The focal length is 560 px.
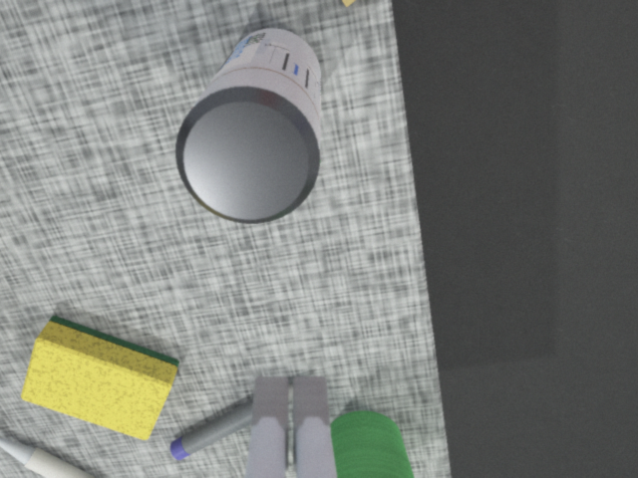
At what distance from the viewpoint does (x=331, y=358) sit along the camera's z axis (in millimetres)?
417

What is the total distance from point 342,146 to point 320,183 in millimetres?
27

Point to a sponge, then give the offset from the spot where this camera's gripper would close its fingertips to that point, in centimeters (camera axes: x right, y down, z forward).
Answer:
[98, 377], offset (-15.1, 6.2, 26.0)

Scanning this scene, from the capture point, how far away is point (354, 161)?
0.342 meters

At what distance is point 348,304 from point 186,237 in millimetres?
120

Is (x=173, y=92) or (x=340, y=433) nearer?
(x=173, y=92)

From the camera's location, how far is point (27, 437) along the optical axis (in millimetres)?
464

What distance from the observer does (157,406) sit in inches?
15.92

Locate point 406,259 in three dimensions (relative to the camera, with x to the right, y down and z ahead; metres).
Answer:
(0.058, 0.014, 0.375)

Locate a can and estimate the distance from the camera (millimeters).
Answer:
[255, 130], 194 millimeters

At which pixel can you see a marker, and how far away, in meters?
[215,429], 0.435 meters

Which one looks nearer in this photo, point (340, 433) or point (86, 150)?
point (86, 150)

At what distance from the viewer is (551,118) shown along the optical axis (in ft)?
3.604

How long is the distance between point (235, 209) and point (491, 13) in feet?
3.108

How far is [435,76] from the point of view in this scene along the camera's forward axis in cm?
105.9

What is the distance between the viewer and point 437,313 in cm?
132.5

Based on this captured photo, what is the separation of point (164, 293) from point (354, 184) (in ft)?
0.507

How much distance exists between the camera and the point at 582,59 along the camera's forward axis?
3.430ft

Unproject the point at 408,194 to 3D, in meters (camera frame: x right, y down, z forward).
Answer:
(0.055, -0.028, 0.352)

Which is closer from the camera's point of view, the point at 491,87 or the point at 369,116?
the point at 369,116
